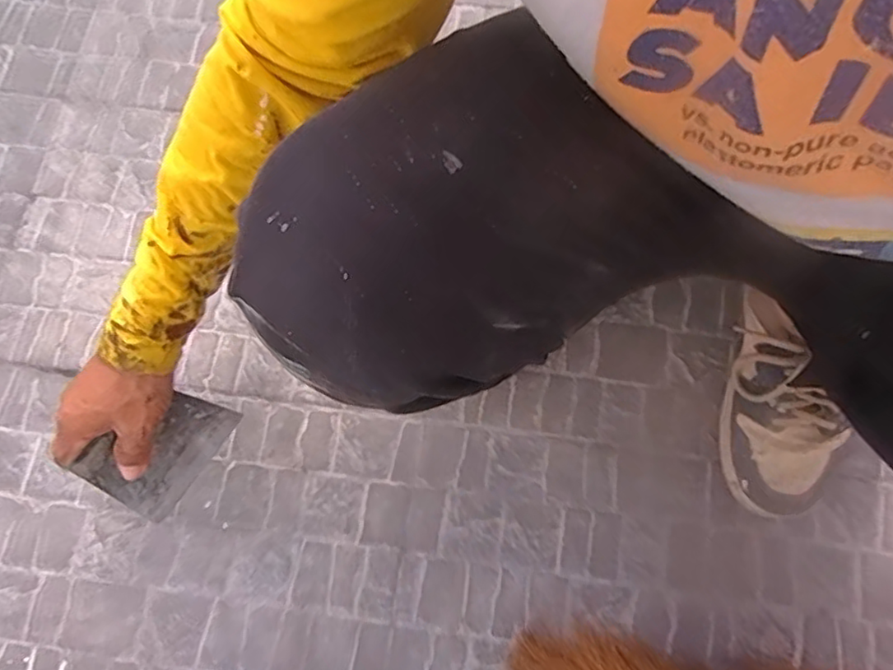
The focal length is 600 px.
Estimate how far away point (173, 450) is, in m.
0.50
